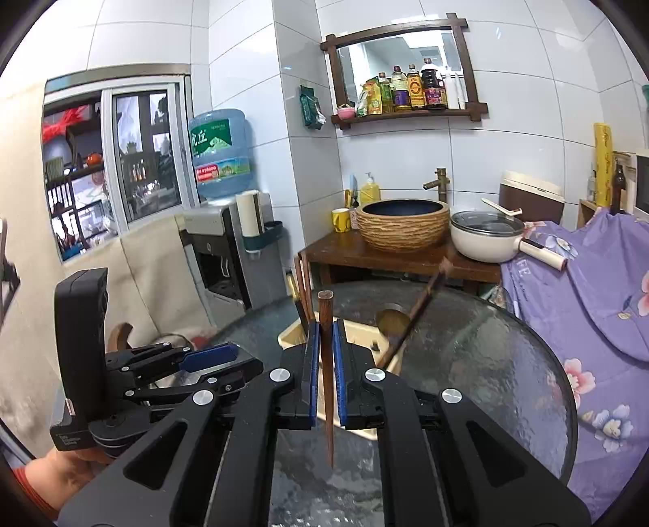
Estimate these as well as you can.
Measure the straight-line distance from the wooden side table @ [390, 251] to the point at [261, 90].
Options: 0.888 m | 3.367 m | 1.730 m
0.888 m
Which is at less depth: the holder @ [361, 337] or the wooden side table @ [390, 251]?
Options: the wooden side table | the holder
the holder
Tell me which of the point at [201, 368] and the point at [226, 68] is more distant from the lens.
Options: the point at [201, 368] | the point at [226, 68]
the point at [226, 68]
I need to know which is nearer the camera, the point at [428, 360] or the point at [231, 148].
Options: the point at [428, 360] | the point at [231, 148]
the point at [428, 360]
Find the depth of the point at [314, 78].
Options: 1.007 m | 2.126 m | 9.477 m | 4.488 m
1.007 m
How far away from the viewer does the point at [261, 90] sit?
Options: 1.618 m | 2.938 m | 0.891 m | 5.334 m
0.891 m
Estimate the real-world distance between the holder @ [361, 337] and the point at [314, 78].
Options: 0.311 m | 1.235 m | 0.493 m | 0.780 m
1.235 m
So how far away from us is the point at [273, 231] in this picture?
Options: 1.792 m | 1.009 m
1.009 m
